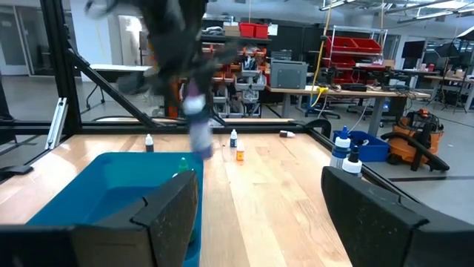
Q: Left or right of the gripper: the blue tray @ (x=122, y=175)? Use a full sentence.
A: To bring the tool in line with the blue tray @ (x=122, y=175), nudge it left.
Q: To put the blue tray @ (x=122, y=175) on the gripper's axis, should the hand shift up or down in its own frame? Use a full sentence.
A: For pointing at the blue tray @ (x=122, y=175), the required vertical shift in the gripper's frame is down.
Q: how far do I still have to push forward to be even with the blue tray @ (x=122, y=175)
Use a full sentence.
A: The fingertips would draw level with the blue tray @ (x=122, y=175) after a forward move of 28.8cm.
